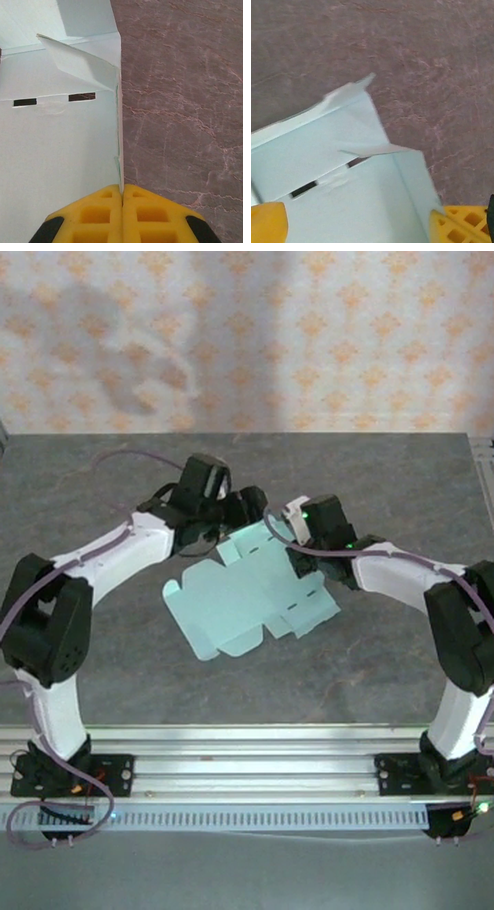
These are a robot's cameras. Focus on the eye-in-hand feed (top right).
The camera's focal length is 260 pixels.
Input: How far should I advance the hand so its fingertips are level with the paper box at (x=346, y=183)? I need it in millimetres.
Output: The paper box at (x=346, y=183): 90 millimetres.
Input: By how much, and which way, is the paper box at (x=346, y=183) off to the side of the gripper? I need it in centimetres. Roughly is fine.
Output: About 3 centimetres left.
